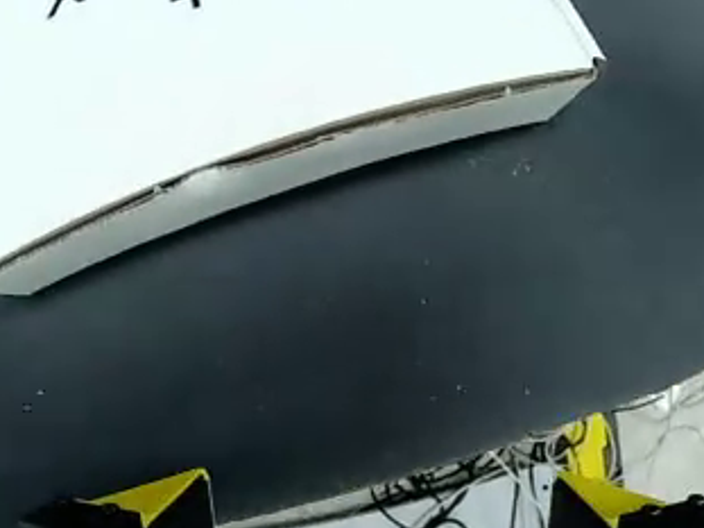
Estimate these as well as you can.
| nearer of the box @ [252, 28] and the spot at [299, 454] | box @ [252, 28] |
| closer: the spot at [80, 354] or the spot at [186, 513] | spot at [186, 513] |
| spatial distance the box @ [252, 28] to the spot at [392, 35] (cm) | 4 |
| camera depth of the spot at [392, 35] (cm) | 12 |
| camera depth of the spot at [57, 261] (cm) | 12 |
